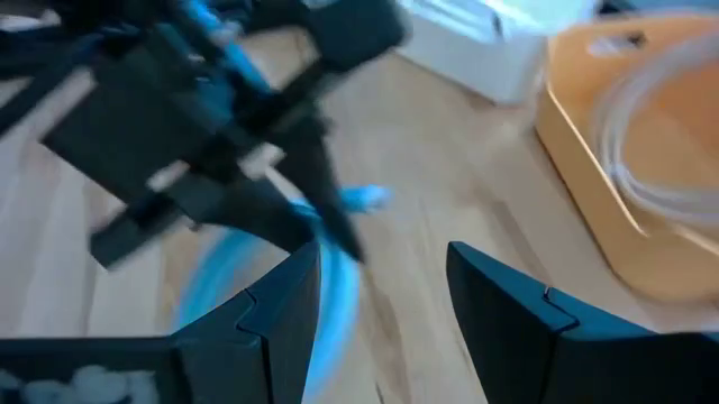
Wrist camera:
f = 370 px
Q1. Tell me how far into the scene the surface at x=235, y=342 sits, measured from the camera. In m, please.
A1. 0.055

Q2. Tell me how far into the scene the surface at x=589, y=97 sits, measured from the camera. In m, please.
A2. 0.322

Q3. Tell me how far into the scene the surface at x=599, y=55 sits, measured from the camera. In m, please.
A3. 0.292

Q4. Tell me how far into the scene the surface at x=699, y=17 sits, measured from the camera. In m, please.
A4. 0.271

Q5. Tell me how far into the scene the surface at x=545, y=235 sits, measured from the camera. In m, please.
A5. 0.264

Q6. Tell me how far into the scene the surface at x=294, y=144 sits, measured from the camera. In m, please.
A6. 0.164

